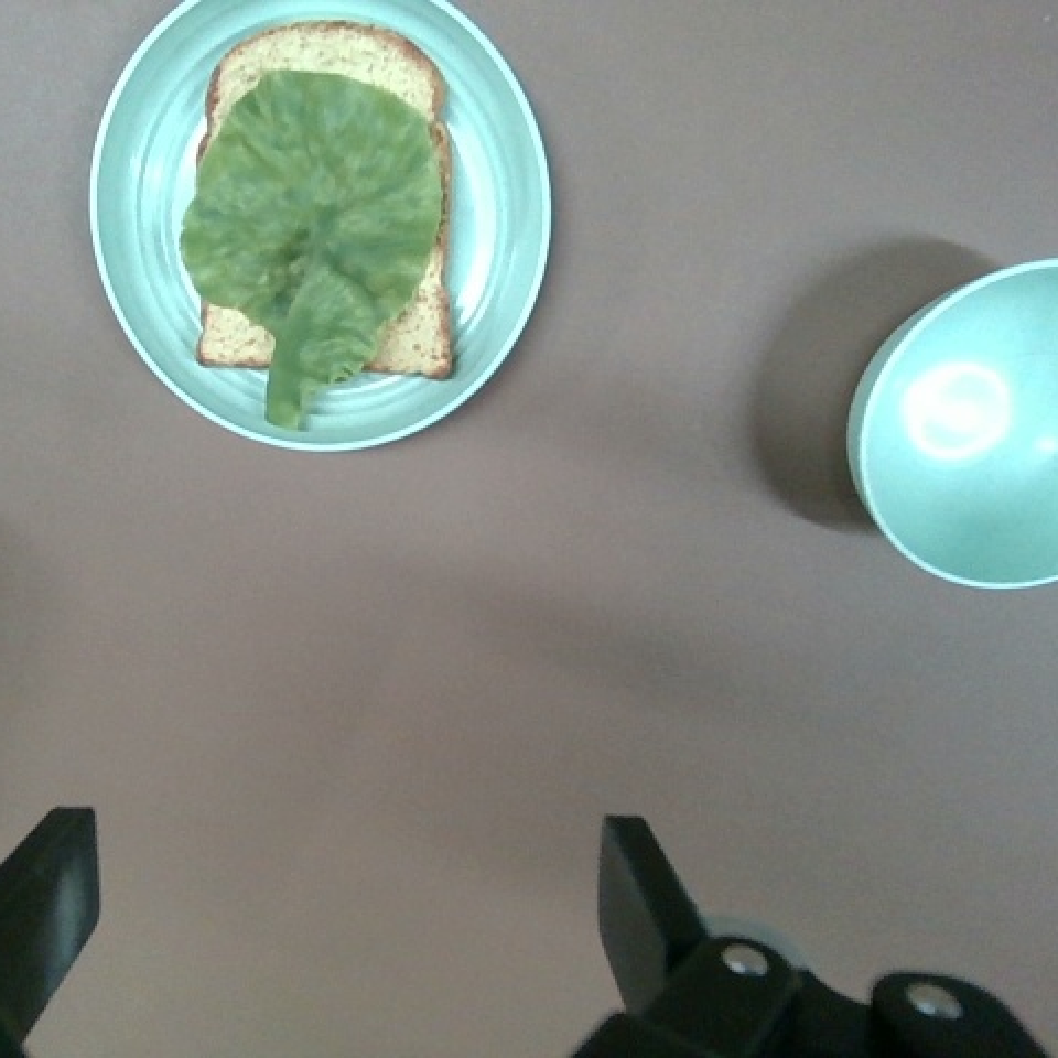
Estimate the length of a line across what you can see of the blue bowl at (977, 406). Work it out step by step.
Real size ≈ 12.6 cm
Edges: (975, 283), (975, 585)
Size in pixels = 585 − 283 = 302 px
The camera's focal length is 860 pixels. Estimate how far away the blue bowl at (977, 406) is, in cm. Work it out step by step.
Depth = focal length × real size ÷ size in pixels = 860 × 12.6 ÷ 302 = 35.9 cm
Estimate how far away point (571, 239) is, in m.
0.382
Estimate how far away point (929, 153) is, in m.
0.363
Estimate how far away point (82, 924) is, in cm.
14.6
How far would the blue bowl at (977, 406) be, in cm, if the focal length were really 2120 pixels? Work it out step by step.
Depth = focal length × real size ÷ size in pixels = 2120 × 12.6 ÷ 302 = 88.5 cm
